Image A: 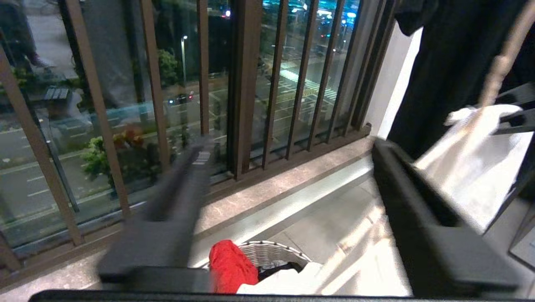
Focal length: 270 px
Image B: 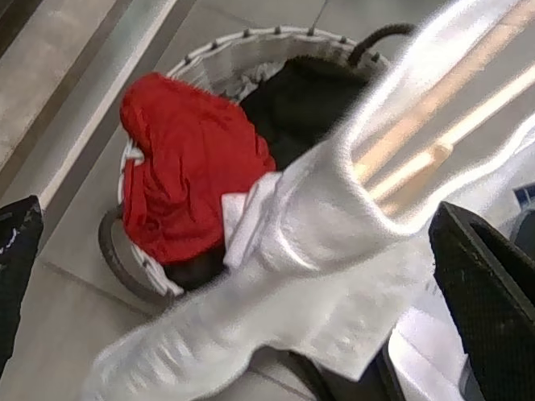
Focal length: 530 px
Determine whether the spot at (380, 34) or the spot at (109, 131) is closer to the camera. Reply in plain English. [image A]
The nearer one is the spot at (109, 131).
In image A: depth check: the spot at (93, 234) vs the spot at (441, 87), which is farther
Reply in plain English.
The spot at (93, 234), it's more distant.
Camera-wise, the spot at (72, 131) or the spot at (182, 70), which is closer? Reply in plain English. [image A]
The spot at (72, 131), it seems.
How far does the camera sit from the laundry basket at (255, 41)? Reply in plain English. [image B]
It's about 68.0cm away.
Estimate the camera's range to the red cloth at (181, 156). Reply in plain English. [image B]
56.2cm.
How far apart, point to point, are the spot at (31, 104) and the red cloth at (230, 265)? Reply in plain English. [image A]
Around 57.3cm, point to point.
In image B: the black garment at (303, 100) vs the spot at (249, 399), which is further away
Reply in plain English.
I think the spot at (249, 399).
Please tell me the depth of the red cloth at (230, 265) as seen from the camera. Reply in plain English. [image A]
Looks like 68.7cm.
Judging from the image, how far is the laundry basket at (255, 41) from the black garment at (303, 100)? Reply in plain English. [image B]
Close to 10.2cm.
